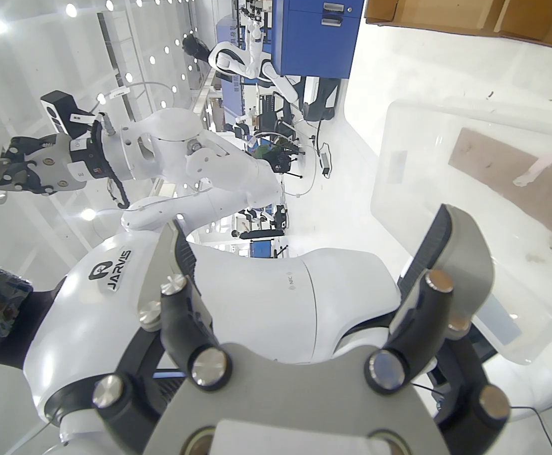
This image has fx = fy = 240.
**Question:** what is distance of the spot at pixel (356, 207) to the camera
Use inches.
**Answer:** It's about 79.2 in away.

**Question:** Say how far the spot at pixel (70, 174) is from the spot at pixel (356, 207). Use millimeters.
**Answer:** Roughly 1964 mm in a straight line.

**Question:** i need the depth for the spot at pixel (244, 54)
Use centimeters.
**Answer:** 181.6 cm from the camera.

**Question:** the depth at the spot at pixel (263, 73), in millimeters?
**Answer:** Around 1931 mm.

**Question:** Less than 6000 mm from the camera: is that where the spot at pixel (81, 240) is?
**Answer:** Yes.

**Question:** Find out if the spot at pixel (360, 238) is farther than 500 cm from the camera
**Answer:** No.

